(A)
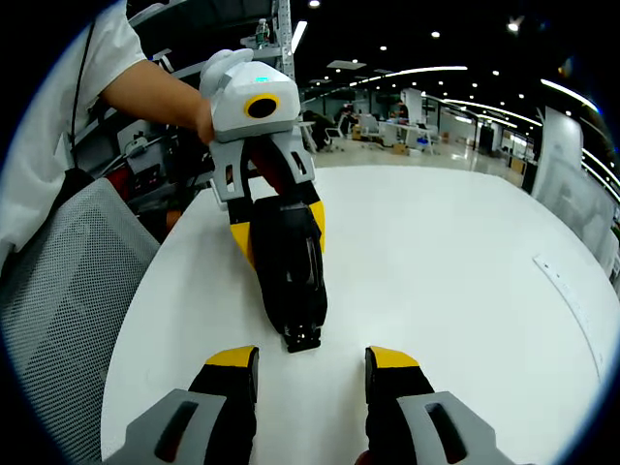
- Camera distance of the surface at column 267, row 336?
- about 149 millimeters
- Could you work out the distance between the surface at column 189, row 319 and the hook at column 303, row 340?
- about 113 millimeters
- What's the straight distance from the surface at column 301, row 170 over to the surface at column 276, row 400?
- about 196 millimeters
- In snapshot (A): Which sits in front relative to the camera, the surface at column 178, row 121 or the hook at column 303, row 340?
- the hook at column 303, row 340
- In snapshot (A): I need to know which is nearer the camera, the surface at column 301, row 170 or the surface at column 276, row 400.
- the surface at column 276, row 400
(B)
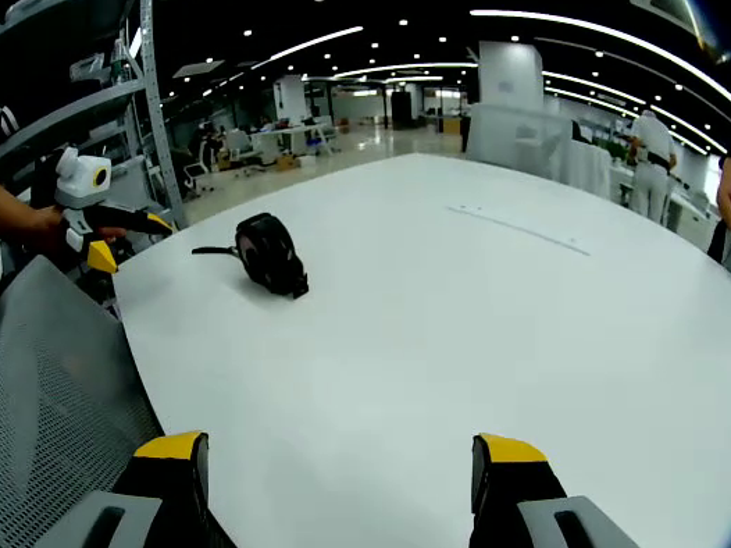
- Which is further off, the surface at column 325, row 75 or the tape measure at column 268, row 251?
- the surface at column 325, row 75
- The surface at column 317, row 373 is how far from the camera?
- about 232 millimeters
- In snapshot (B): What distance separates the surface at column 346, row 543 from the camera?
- about 117 millimeters
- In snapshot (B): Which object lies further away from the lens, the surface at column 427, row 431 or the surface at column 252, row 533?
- the surface at column 427, row 431
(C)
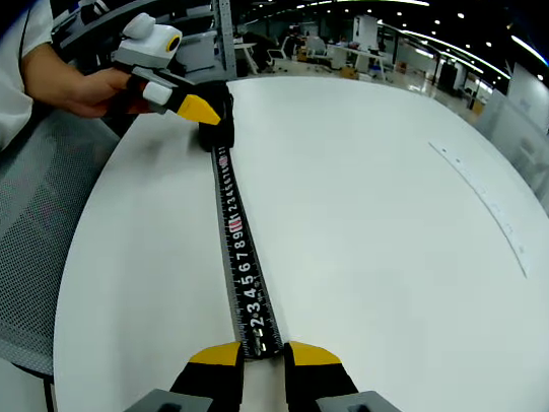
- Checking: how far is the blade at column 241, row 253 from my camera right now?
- about 153 millimeters
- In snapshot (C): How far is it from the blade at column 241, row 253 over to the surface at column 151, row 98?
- about 174 millimeters
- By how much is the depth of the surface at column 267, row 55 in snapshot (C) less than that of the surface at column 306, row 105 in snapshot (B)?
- 1551 millimeters
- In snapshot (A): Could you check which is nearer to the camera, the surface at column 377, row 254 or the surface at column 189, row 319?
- the surface at column 189, row 319
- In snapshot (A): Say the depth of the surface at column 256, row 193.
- about 426 millimeters
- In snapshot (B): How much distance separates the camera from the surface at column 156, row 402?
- about 197 millimeters
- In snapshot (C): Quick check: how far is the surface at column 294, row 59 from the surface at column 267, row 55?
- about 750 millimeters
